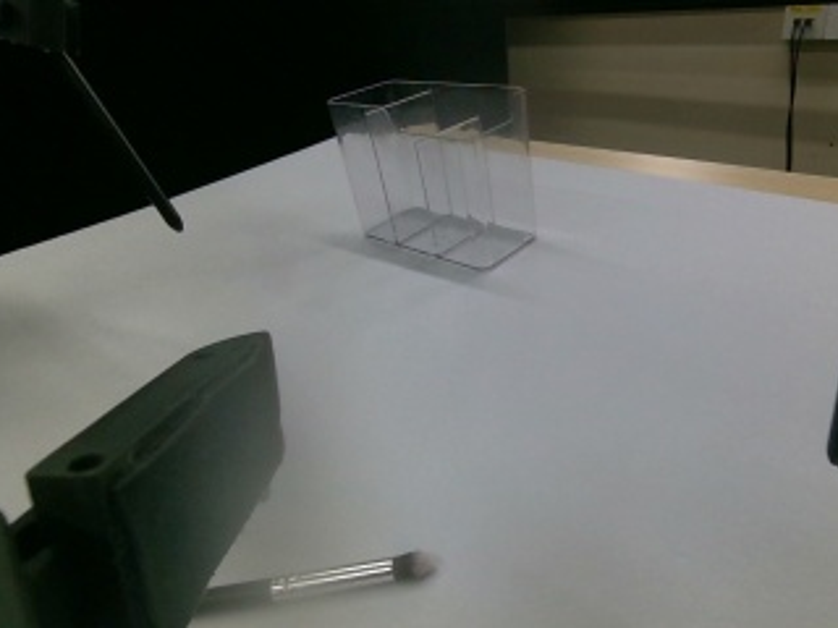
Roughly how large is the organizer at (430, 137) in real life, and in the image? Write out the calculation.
Actual size ≈ 12.4 cm
Edges: (425, 81), (439, 256)
Apparent size = √((439 − 425)² + (256 − 81)²) = 176 px
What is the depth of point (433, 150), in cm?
33.5
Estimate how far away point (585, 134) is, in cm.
169.7
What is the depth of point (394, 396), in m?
0.272
